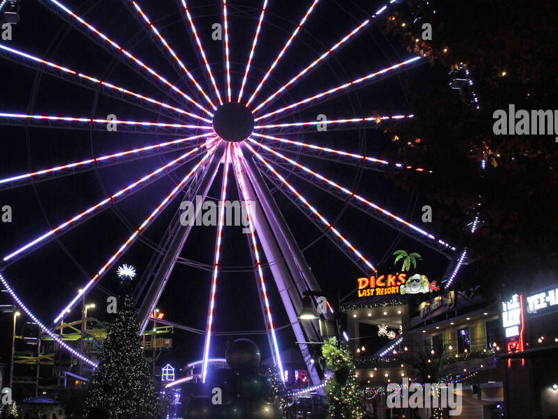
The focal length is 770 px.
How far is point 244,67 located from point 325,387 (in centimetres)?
1220

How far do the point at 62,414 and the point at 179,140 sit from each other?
145ft

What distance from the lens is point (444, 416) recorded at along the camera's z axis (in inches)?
1346

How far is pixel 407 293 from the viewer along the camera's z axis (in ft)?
160

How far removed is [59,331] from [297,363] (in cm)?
1819

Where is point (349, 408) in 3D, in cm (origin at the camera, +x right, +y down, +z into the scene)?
(133, 374, 1451)

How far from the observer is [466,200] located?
8337mm

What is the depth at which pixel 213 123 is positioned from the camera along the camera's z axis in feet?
77.6

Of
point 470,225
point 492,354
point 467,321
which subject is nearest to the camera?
point 470,225

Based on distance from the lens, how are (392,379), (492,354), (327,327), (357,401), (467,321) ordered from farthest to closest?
(392,379)
(467,321)
(492,354)
(327,327)
(357,401)

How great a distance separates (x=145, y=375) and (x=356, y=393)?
12897 mm

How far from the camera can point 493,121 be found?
320 inches

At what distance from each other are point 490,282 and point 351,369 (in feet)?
23.7

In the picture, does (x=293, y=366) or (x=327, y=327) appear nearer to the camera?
(x=327, y=327)

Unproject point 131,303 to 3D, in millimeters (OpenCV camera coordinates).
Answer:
(-5070, 3225, 26305)

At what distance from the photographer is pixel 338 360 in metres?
15.1

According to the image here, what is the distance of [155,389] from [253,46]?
12.3 metres

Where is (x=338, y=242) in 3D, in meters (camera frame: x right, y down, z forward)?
(1.81, 1.02, 23.85)

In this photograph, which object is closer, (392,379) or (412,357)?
(412,357)

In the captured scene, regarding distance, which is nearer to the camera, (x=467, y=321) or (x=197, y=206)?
(x=197, y=206)

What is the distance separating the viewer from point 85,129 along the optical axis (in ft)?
72.3

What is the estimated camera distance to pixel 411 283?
160ft

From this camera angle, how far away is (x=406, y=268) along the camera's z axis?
55.8 m
